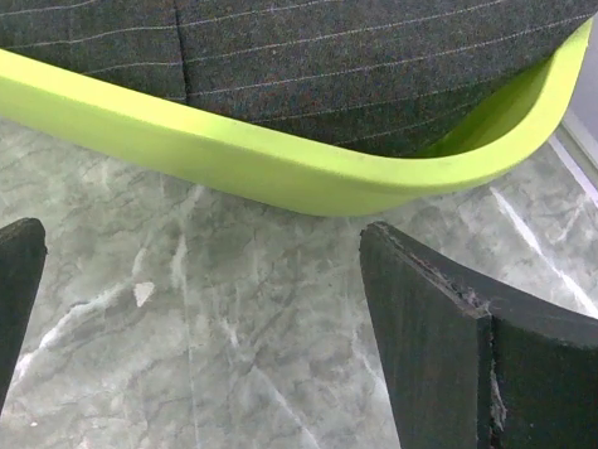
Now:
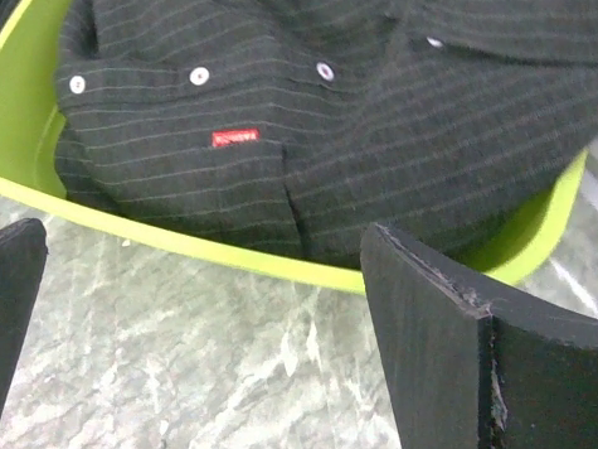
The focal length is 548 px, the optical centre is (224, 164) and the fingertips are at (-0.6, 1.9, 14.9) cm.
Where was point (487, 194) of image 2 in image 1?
[465, 56]
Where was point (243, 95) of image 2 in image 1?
out of view
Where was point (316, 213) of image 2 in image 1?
[216, 56]
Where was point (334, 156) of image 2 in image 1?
out of view
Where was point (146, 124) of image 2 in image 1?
out of view
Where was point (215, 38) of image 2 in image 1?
out of view
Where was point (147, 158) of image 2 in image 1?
out of view
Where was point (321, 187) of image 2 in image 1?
[230, 13]
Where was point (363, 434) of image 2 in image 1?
[235, 394]
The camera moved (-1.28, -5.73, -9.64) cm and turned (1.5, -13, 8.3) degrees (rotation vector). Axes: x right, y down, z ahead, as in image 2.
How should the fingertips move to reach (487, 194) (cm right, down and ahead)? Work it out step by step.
Same point in image 1: (465, 56)
Lens distortion: small
Corrected for the turn = (465, 56) rotated by (-1.5, 13, -8.3) degrees = (610, 9)
Shift in y = 9 - 194 = -185 px
Pixels from centre = 9 - 164 = -155 px
Depth = (focal length · move down - pixels from centre · move ahead) / shift = (548 · (-5.73) - (-155) · (-9.64)) / (-185) = (-3140.04 - 1494.2) / (-185) = -4634.24 / (-185) = 25.0 cm
Right of the camera = (x - centre x) · depth / focal length = (487 - 224) · 25.0 / 548 = 12.0 cm
Down from the camera = (y - centre y) · depth / focal length = (194 - 164) · 25.0 / 548 = 1.4 cm
Offset = (right, down, depth) - fingertips = (12.0, 1.4, 25.0) - (-0.6, 1.9, 14.9) = (12.6, -0.5, 10.1) cm
Would the fingertips close on that exact spot? no
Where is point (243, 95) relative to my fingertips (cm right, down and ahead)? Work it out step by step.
Same point in image 1: out of view, so can't triangulate
Depth ≈ 30.7 cm
Right of the camera = (x - centre x) · depth / focal length = (243 - 224) · 30.7 / 548 = 1.1 cm
Down from the camera = (y - centre y) · depth / focal length = (95 - 164) · 30.7 / 548 = -3.9 cm
Offset = (right, down, depth) - fingertips = (1.1, -3.9, 30.7) - (-0.6, 1.9, 14.9) = (1.7, -5.8, 15.8) cm
Would the fingertips close on that exact spot? no
